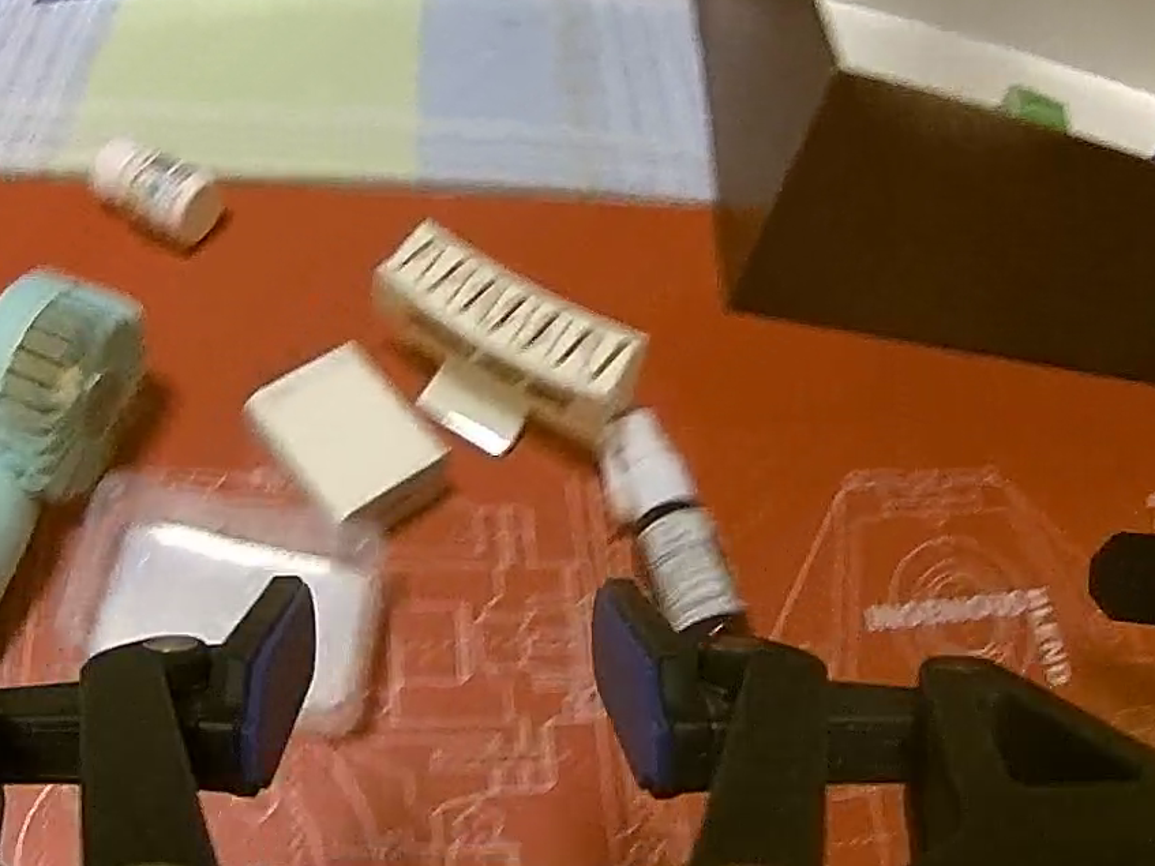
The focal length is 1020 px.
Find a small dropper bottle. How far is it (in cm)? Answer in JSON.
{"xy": [668, 517], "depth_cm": 30.0}
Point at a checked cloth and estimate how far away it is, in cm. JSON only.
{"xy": [252, 60], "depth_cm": 43.3}
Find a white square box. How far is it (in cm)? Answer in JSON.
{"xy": [348, 442], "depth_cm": 29.8}
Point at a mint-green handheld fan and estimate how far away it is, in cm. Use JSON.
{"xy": [14, 428], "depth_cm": 26.2}
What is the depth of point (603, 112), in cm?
44.0
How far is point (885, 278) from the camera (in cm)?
35.6
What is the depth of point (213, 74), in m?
0.425
